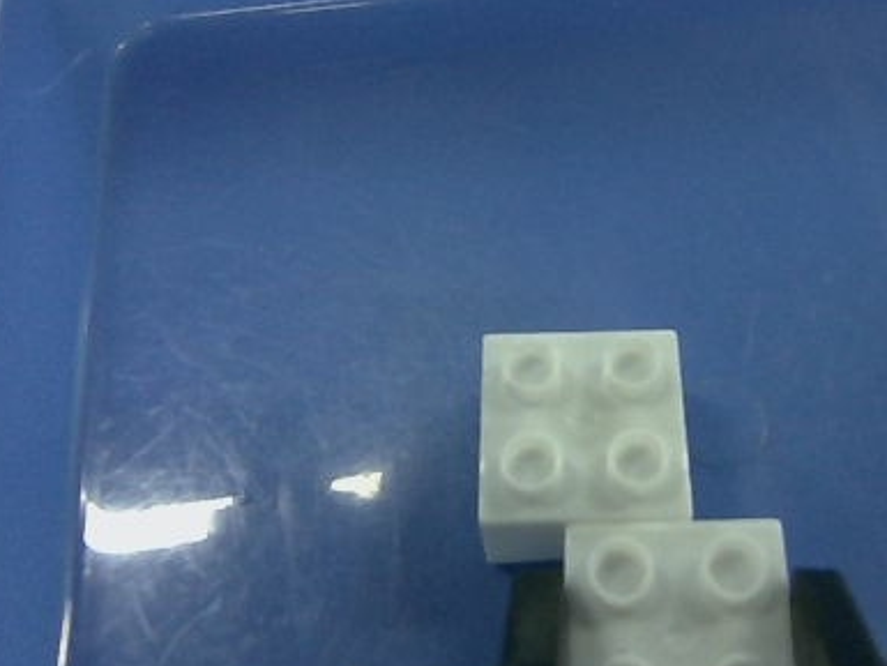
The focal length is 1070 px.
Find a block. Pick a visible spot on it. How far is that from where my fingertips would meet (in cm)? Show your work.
Where the fingertips would meet: pixel (677, 637), depth ≈ 16.0 cm
Block: pixel (581, 406), depth ≈ 17.2 cm
Ahead = object depth − fingertip depth = 17.2 − 16.0 = 1.2 cm
Right of the fingertips ≈ -1.5 cm
Down from the fingertips ≈ -3.3 cm
Total distance = √(ahead² + right² + down²) = √(1.2² + (-1.5)² + (-3.3)²) = 3.8 cm
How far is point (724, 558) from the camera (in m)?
0.154
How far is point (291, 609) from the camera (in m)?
0.172
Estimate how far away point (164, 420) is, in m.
0.190
